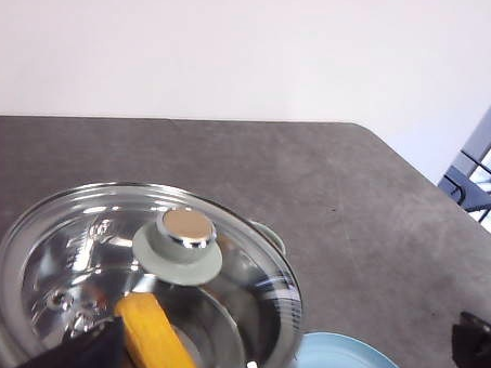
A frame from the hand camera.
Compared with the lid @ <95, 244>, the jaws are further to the right in the image.
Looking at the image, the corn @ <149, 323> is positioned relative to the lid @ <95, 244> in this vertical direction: down.
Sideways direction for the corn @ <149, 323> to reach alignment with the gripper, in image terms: right.
